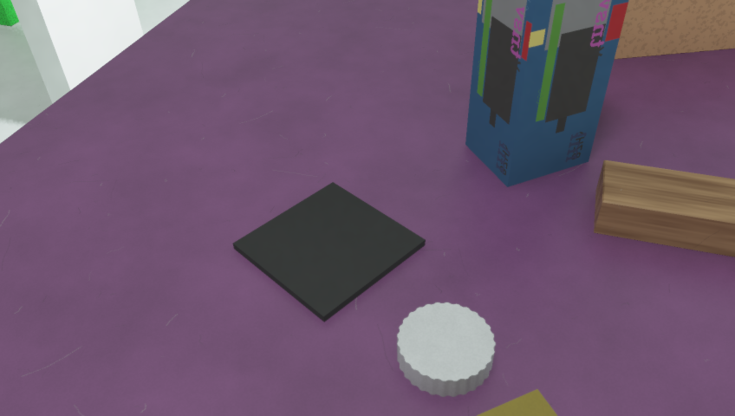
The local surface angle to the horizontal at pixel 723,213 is 0°.
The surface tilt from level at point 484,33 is 90°.
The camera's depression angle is 40°.
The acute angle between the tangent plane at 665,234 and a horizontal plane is 90°.
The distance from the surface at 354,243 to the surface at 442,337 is 7.9 cm.
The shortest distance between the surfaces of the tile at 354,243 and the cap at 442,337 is 3.1 cm.
